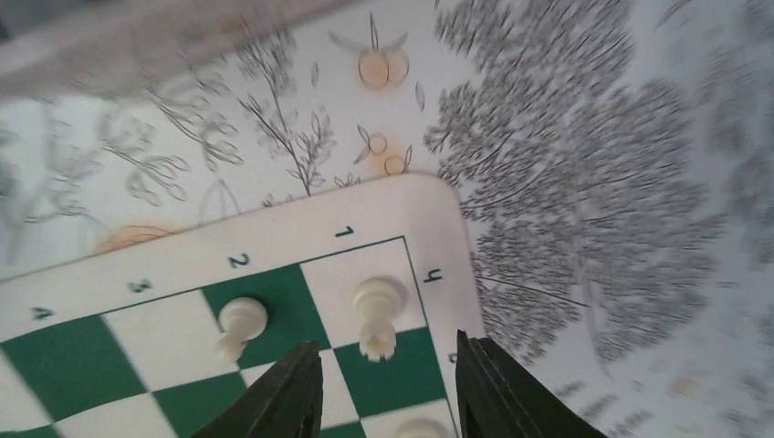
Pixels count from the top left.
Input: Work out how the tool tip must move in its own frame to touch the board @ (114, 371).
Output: You'd move 10.7 cm to the left, 4.3 cm down and 3.4 cm forward.
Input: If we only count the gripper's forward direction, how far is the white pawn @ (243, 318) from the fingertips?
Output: It's 3.4 cm.
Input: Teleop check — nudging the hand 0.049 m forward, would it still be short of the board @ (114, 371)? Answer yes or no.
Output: No.
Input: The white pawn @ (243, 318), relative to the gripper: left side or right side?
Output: The answer is left.
